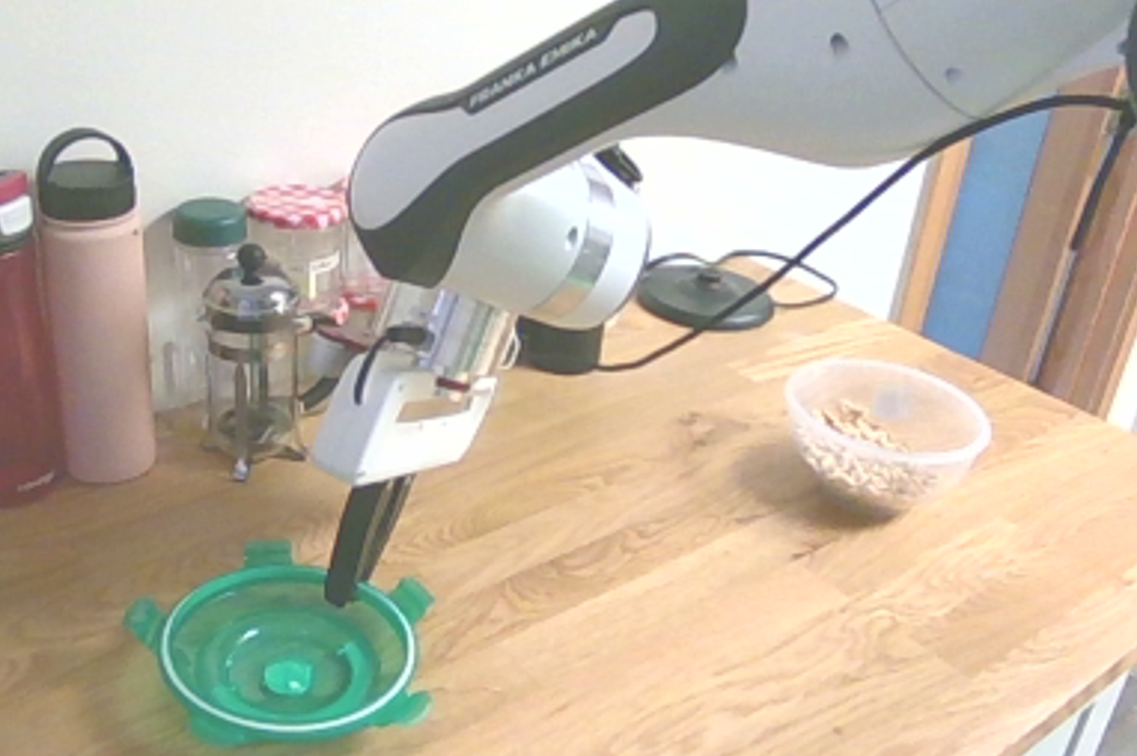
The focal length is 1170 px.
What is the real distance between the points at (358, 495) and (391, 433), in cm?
7.2
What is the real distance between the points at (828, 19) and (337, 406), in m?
0.35
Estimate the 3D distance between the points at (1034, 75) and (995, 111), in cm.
2.5
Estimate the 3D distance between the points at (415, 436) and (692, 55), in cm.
33.8
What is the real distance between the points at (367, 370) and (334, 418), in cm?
3.6
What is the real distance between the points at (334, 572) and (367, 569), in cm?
2.9
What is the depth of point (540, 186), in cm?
63.2
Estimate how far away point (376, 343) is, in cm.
68.5
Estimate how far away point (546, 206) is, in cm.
63.2
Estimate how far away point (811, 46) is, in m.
0.49
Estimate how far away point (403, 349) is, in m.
0.72
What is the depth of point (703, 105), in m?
0.51
